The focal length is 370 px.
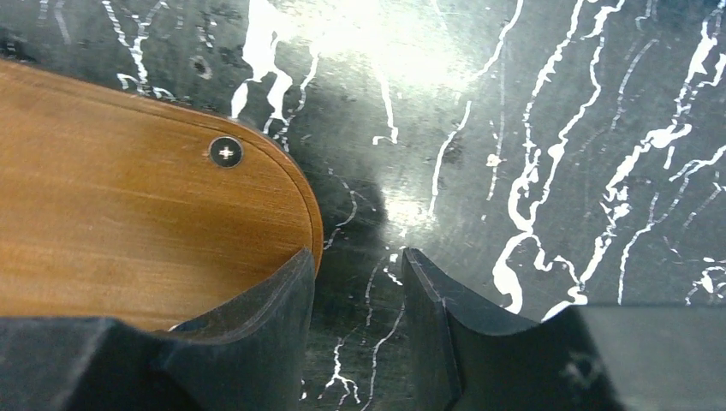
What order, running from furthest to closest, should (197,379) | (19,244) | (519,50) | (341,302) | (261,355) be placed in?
(341,302) > (519,50) > (19,244) > (261,355) > (197,379)

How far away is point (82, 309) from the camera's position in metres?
0.14

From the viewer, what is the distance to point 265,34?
0.475 feet

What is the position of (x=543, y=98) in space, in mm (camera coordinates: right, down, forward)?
(82, -50, 169)

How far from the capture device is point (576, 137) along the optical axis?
0.580 ft

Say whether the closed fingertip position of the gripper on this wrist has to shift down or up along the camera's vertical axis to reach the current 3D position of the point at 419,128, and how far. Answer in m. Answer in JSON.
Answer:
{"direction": "up", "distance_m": 0.054}

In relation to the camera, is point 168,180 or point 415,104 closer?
point 168,180

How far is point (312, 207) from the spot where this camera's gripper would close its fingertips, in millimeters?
22

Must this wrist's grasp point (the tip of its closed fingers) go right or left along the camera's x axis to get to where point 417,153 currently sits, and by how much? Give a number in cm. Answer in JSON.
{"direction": "right", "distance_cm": 3.2}

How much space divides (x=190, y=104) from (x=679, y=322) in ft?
0.53

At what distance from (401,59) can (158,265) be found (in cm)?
12.7

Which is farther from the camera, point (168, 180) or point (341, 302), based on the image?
point (341, 302)

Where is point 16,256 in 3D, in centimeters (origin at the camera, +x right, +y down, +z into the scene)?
(-12.4, 1.7, 13.2)

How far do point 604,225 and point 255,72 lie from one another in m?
0.19

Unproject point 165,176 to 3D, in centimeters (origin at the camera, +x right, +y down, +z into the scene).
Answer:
(-7.1, -1.2, 13.2)

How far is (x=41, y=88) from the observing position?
0.12m

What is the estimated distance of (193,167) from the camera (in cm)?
13.4

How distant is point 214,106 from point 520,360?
144 mm

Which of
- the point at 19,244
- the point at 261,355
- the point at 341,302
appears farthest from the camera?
the point at 341,302

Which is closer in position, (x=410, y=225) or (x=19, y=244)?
(x=19, y=244)

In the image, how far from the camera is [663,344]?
32 millimetres

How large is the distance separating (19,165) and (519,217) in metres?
0.20

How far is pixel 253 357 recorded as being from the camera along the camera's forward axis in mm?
67

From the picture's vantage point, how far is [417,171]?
0.17 m

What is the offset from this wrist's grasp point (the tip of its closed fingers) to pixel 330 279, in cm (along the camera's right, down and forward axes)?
(-0.8, 1.7, 3.3)

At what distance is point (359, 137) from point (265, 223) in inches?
2.14

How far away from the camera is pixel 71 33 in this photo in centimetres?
13.5
